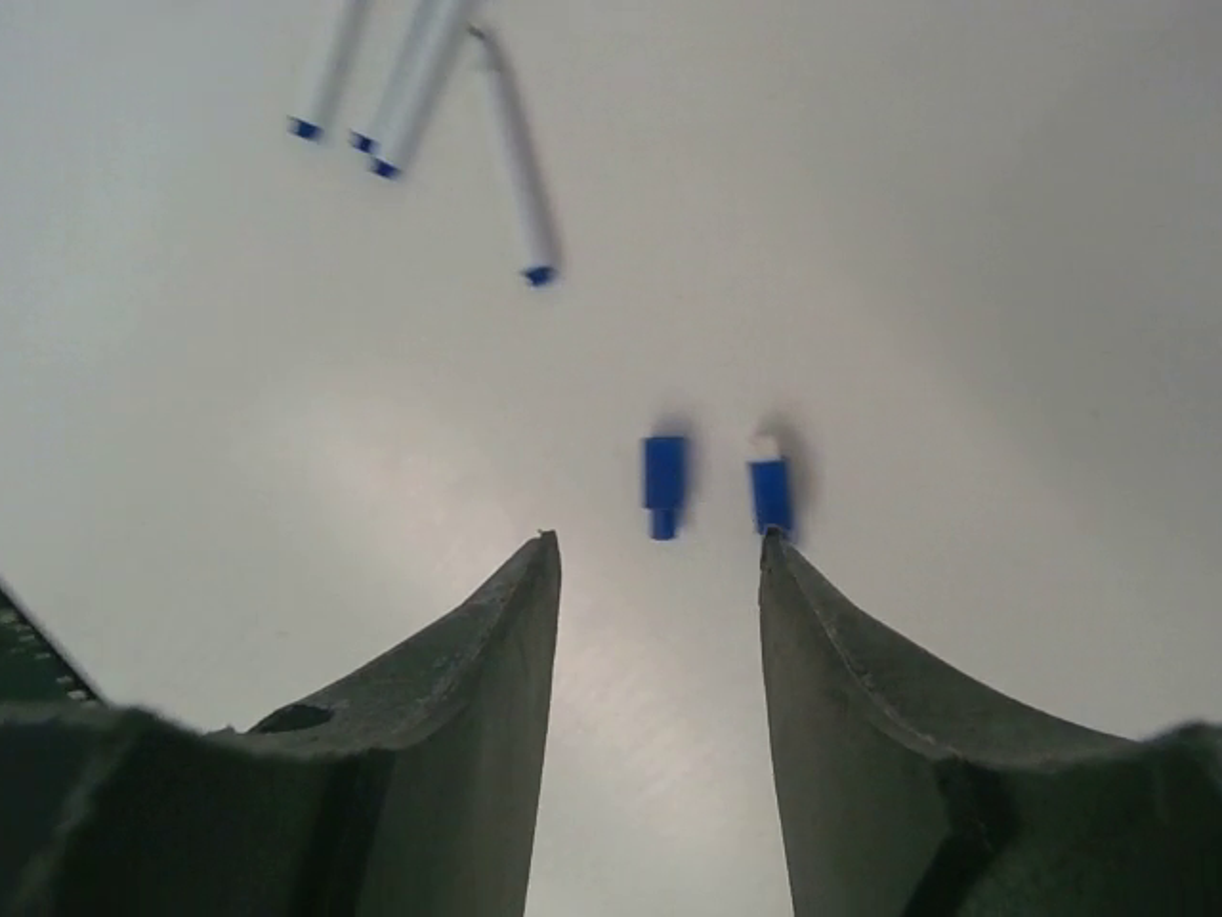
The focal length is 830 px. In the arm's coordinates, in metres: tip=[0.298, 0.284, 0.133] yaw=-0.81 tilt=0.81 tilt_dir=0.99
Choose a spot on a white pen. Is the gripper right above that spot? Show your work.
White pen: pixel (539, 268)
Going straight down, the gripper lands at: (745, 470)
Offset right in the image ~ -0.069 m
Offset up in the image ~ 0.066 m
Image right, in the arm's axes = (cos(yaw), sin(yaw)) = (cos(-0.81), sin(-0.81)) = (0.689, -0.724)
Image up, in the arm's axes = (-sin(yaw), cos(yaw)) = (0.724, 0.689)
Move = offset right * image right + offset up * image up = -0.069 * (0.689, -0.724) + 0.066 * (0.724, 0.689) = (0.000, 0.095) m
Goal = tip + move = (0.298, 0.284) + (0.000, 0.095) = (0.298, 0.379) m
Length of the move = sqrt(0.000**2 + 0.095**2) = 0.095 m
Lined up (within 0.02 m)? 0.095 >= 0.02, so no
